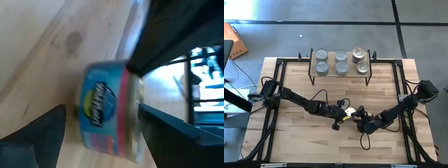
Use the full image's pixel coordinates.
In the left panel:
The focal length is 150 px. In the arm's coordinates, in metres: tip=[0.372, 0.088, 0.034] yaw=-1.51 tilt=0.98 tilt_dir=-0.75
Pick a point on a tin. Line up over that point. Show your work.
Tin: at (107, 114)
Going straight down, the gripper lands at: (104, 109)
Gap right in the image ≈ -0.004 m
Gap up in the image ≈ -0.004 m
Image right, in the arm's axes = (cos(yaw), sin(yaw)) = (cos(-1.51), sin(-1.51)) = (0.061, -0.998)
Image up, in the arm's axes = (-sin(yaw), cos(yaw)) = (0.998, 0.061)
Move = gap right × image right + gap up × image up = -0.004 × (0.061, -0.998) + (-0.004) × (0.998, 0.061) = (-0.004, 0.004) m
Target = tip + move = (0.372, 0.088) + (-0.004, 0.004) = (0.368, 0.092) m
Distance to move = √((-0.004)² + 0.004²) = 0.006 m
Lined up before moving (within 0.02 m)? 0.006 < 0.02, so yes
